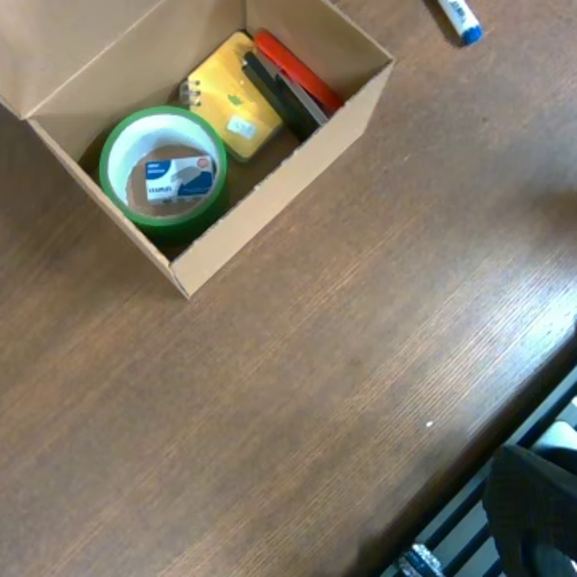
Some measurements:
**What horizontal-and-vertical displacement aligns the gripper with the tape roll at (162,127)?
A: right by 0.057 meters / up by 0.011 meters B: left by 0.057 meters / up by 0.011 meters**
B

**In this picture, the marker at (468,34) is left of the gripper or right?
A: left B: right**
B

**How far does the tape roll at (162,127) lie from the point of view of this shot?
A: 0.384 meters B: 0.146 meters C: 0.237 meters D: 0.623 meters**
A

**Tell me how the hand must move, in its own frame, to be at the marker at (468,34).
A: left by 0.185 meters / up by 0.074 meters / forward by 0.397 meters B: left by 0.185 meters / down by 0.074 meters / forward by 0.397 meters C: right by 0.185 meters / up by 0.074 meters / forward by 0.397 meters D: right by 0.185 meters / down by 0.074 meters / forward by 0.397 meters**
C

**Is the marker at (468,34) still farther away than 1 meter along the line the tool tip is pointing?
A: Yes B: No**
B

